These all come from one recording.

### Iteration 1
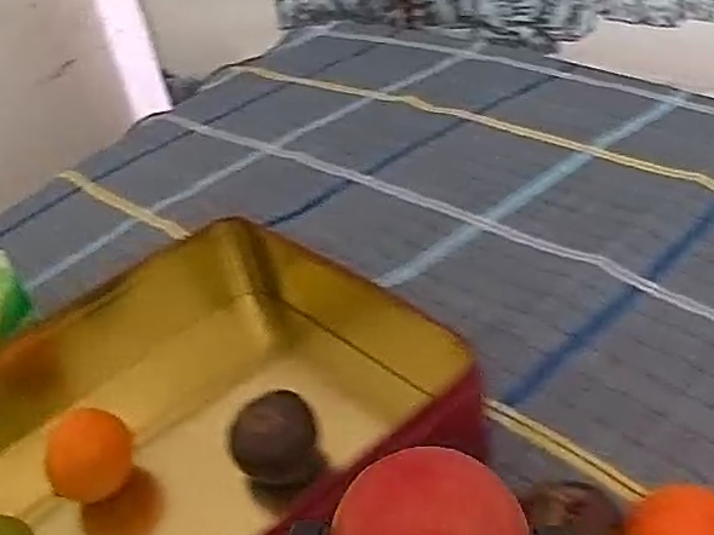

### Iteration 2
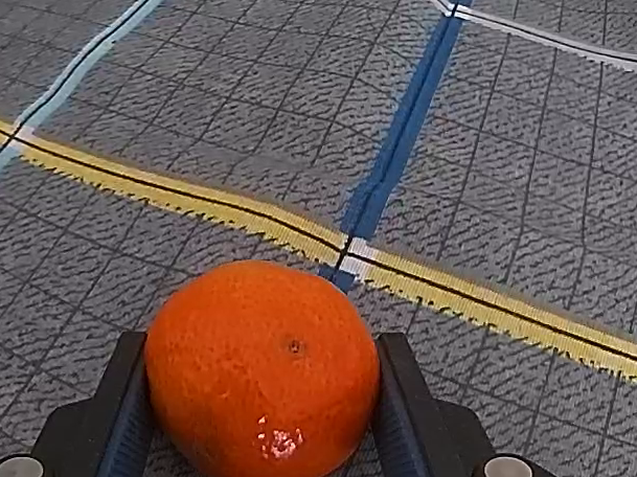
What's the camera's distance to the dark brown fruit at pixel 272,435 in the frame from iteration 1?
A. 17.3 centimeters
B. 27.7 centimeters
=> B
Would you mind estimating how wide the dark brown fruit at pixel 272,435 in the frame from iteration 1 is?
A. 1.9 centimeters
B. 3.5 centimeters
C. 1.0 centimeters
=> B
